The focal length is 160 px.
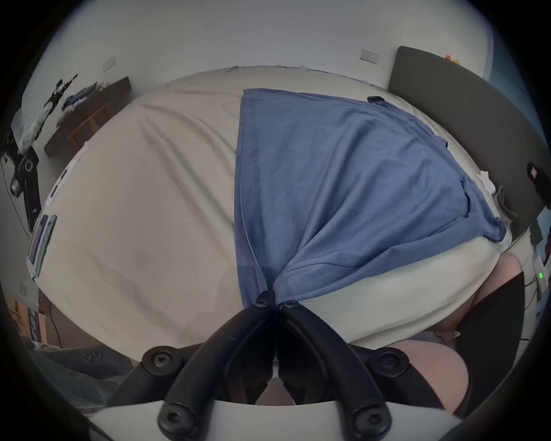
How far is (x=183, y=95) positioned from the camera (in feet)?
1.395

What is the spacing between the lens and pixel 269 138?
0.233m

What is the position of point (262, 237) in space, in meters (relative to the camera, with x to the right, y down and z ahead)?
(-0.013, 0.016, 0.158)

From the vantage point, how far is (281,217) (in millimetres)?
169

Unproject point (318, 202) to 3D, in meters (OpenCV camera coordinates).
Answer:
(0.047, -0.021, 0.173)

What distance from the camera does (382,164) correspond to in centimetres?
21.4

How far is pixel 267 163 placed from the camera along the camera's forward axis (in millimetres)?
203

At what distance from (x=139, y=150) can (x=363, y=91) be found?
37.30 inches

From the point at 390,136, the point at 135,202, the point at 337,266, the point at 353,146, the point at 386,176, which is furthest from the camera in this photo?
the point at 390,136

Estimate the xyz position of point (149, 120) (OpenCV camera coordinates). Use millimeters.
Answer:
(-353, -282, 308)

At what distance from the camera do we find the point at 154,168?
0.194 metres

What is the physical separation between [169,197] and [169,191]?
1.0cm

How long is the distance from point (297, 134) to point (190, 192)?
0.188 metres

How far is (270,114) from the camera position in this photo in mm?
282

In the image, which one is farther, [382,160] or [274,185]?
[382,160]

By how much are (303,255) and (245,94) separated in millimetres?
452

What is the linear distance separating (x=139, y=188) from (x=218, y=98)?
13.90 inches

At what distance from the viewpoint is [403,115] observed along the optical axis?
379 mm

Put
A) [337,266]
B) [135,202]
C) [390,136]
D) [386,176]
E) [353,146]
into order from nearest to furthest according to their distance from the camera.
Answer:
[337,266]
[135,202]
[386,176]
[353,146]
[390,136]

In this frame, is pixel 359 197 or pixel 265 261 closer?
pixel 265 261

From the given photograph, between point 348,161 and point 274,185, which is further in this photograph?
point 348,161

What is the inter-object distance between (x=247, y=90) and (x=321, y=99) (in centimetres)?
21.9

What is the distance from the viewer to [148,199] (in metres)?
0.173
